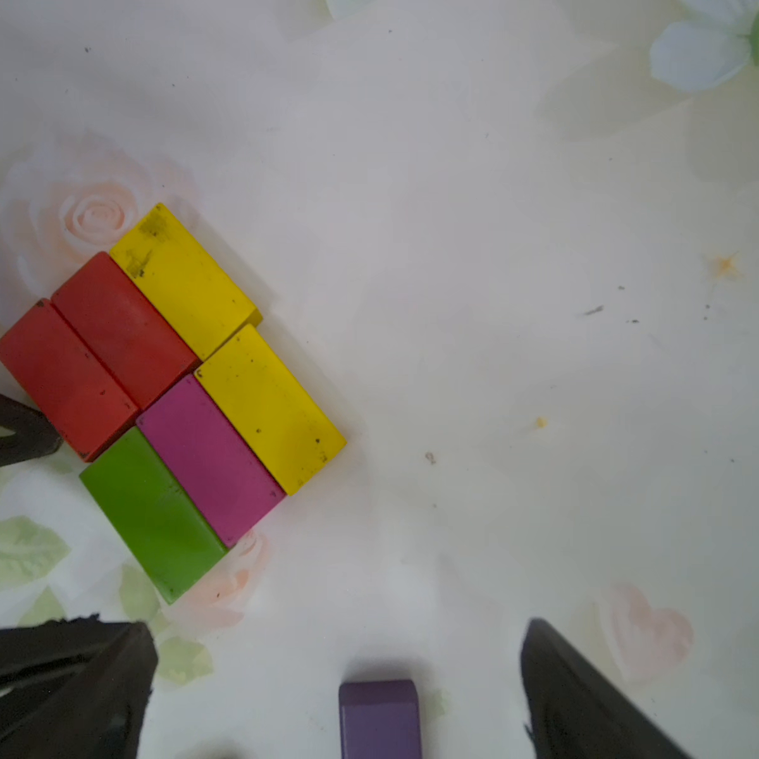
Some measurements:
1. Can I get the width of the red brick at 64,377? I need it in m. Answer in a sentence.
The physical width of the red brick at 64,377 comes out to 0.029 metres.
2. Estimate the actual length of the red brick at 64,377. I need it in m. Answer in a sentence.
Physically, the red brick at 64,377 is about 0.062 metres in length.
3. The red brick at 64,377 from the loose purple brick at 380,716, distance? I need it in m. Answer in a sentence.
A straight line from the red brick at 64,377 to the loose purple brick at 380,716 would be 0.173 metres long.
4. What distance is the loose purple brick at 380,716 from the camera at? I need it in m. Answer in a sentence.
Looking through the camera, the loose purple brick at 380,716 is about 0.156 metres away.
5. Let me know the depth of the red brick at 64,377. I need it in m. Answer in a sentence.
The red brick at 64,377 is at a depth of 0.173 metres.
